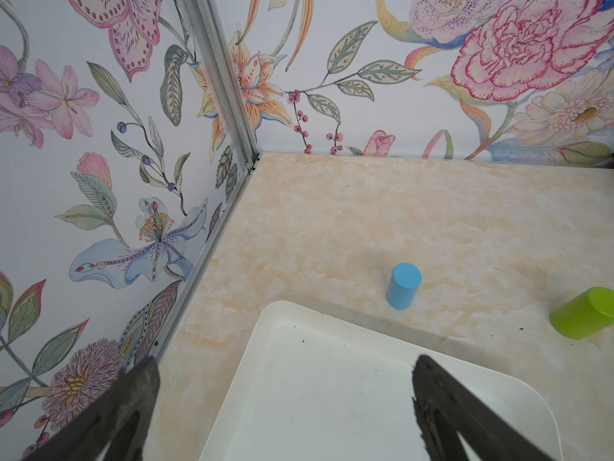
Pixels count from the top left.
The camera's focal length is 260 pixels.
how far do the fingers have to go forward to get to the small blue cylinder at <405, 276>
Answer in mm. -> approx. 166mm
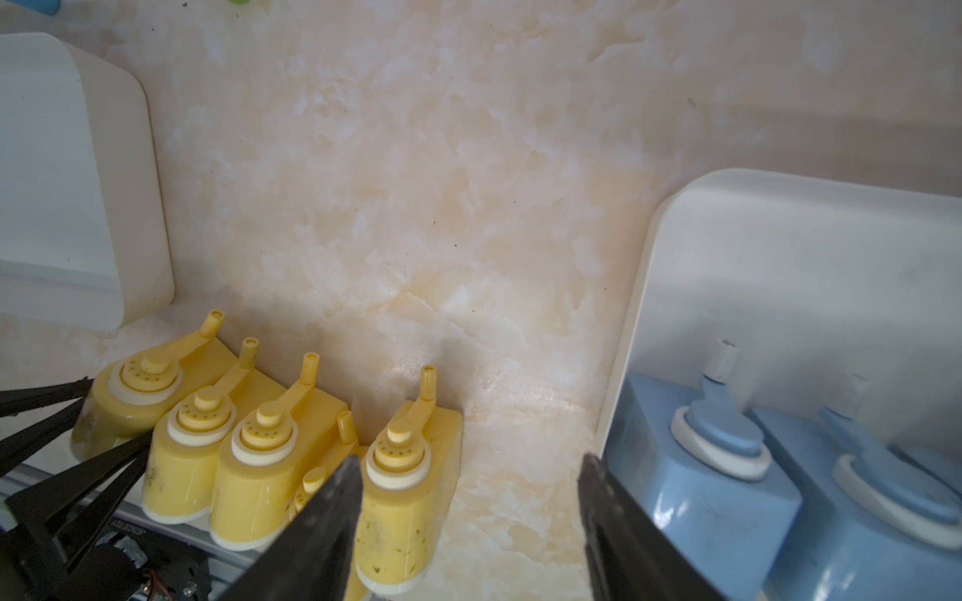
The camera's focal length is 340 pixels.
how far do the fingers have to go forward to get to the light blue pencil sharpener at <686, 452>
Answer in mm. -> approx. 38mm
